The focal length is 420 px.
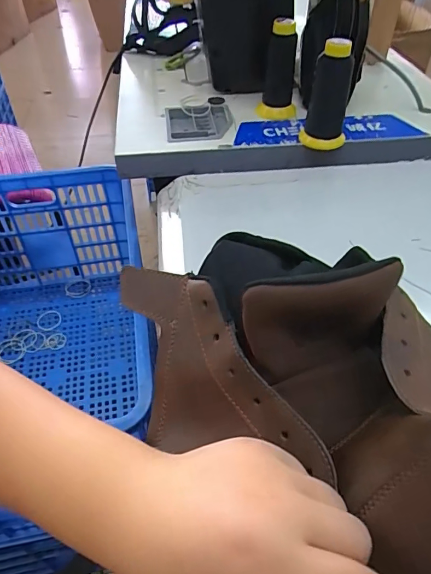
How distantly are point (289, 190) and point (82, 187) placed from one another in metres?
0.48

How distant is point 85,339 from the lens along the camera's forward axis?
907mm

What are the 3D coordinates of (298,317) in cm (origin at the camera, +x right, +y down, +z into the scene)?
(4.5, 1.7, 23.0)

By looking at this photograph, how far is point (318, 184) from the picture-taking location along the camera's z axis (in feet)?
1.78

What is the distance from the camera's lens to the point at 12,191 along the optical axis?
2.747 feet

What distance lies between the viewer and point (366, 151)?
58.6 centimetres

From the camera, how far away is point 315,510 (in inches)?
7.23

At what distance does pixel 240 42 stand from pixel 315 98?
250 millimetres

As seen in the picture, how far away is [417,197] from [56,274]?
857mm

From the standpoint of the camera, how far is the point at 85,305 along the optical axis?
3.179 feet

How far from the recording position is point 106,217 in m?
0.91

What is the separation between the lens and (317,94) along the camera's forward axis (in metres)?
0.54

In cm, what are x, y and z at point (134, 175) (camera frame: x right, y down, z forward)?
(-11.0, -15.0, 57.7)

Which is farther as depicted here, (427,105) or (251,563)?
(427,105)

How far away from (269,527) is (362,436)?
91mm

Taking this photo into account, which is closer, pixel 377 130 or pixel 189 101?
pixel 377 130

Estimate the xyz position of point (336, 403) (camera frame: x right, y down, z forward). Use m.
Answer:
(0.074, 0.071, 0.255)

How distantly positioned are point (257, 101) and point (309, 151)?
155 millimetres

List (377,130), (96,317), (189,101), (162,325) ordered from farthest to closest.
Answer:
(96,317) > (189,101) > (377,130) > (162,325)

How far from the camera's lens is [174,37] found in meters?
0.84

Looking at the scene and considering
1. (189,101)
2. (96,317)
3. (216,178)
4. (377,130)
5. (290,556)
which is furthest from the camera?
(96,317)

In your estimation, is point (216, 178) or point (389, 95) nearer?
point (216, 178)

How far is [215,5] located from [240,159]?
270 mm
